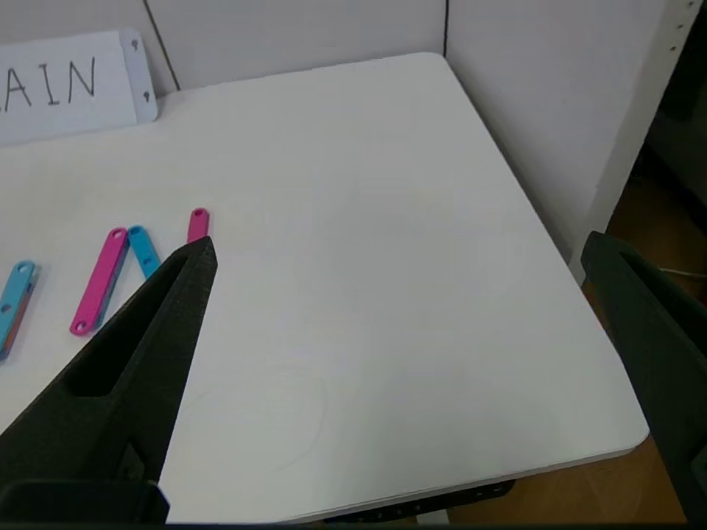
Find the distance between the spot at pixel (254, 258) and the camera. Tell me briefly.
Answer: The spot at pixel (254, 258) is at a depth of 47.2 cm.
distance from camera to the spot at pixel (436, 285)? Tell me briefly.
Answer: The spot at pixel (436, 285) is at a depth of 42.9 cm.
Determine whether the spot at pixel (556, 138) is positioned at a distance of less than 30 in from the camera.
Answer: Yes.
